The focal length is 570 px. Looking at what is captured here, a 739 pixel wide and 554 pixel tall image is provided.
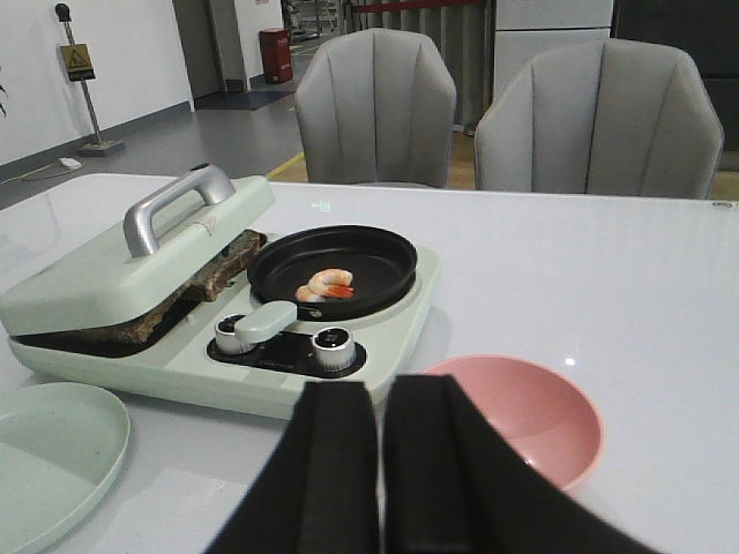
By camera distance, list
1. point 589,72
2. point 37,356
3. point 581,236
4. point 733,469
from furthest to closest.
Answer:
point 589,72
point 581,236
point 37,356
point 733,469

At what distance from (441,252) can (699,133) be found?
68.5cm

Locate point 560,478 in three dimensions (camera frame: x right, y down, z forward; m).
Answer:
(0.126, 0.139, 0.372)

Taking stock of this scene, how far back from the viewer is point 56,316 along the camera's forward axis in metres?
0.460

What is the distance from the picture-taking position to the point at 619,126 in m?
1.220

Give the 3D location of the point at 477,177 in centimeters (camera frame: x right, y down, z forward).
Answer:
(24.9, -19.4, 127.6)

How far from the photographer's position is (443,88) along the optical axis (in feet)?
5.421

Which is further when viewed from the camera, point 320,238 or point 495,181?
point 495,181

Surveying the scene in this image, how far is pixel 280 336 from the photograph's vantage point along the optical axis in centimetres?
46.6

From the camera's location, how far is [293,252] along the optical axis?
59.8cm

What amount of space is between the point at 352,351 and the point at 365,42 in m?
1.547

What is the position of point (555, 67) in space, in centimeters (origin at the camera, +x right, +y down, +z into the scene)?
(41.5, -42.9, 125.3)

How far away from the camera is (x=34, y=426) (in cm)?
47.4

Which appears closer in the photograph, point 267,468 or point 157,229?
point 267,468

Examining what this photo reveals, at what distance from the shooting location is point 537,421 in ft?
1.314

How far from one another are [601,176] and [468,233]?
644mm

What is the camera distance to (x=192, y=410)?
0.486 metres

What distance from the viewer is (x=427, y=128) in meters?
1.724

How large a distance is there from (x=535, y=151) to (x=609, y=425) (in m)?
0.945

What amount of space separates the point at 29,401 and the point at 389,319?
31.6 cm

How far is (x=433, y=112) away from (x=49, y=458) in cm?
145.6

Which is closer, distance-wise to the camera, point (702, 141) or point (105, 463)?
point (105, 463)

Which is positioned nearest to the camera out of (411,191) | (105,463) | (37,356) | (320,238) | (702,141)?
(105,463)
